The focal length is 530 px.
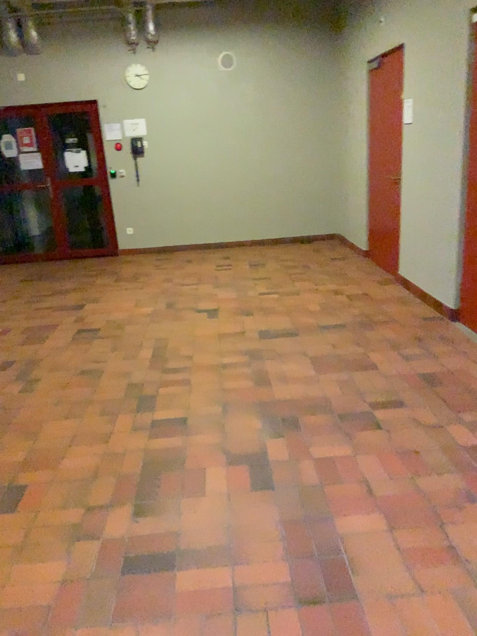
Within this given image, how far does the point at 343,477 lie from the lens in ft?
7.68

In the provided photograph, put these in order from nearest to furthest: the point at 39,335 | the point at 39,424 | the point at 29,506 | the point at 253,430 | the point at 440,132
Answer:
the point at 29,506 < the point at 253,430 < the point at 39,424 < the point at 440,132 < the point at 39,335

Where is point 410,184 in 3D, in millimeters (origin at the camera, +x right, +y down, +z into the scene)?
(1571, -1158, 4824)

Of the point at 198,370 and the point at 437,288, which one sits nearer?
the point at 198,370

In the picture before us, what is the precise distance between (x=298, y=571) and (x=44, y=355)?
109 inches

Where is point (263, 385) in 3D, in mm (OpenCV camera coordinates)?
(160, 458, 3279)

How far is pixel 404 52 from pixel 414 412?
11.4 ft

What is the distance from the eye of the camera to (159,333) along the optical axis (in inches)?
169

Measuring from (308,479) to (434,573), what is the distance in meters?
0.67

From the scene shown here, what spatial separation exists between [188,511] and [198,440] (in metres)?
0.56

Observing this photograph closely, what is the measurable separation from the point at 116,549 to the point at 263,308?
2.96 meters

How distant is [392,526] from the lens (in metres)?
2.03

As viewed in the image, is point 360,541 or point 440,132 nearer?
point 360,541

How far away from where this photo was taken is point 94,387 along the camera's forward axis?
3.39 m

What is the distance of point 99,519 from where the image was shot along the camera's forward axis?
2.18m

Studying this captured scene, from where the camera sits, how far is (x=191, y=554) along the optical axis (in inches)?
77.4

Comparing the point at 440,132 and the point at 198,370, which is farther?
the point at 440,132

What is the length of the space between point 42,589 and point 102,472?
0.69 metres

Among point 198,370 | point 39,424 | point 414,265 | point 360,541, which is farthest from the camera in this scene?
point 414,265

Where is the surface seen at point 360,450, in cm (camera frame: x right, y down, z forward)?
(59, 66, 254)

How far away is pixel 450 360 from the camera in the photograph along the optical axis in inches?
136

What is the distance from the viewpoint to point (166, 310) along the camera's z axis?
4848mm

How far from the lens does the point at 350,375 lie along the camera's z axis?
3332 millimetres
